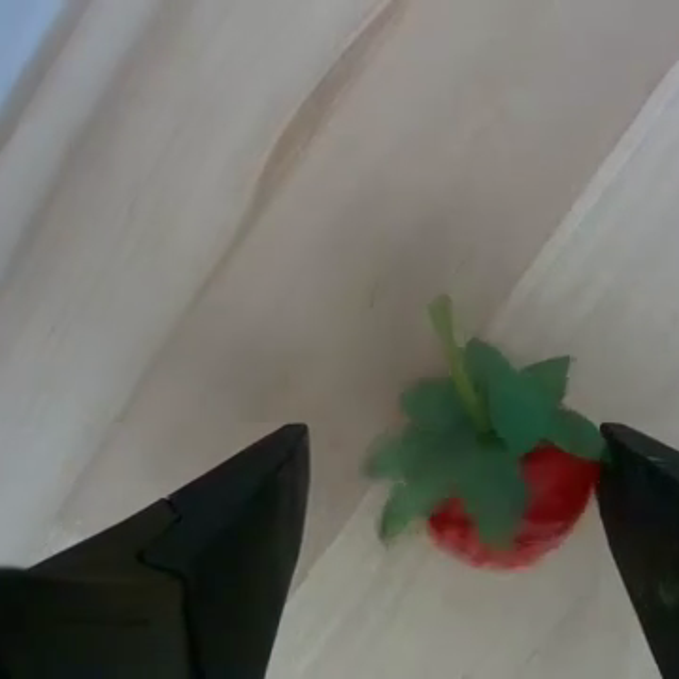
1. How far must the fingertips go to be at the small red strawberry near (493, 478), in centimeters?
Approximately 1.2 cm
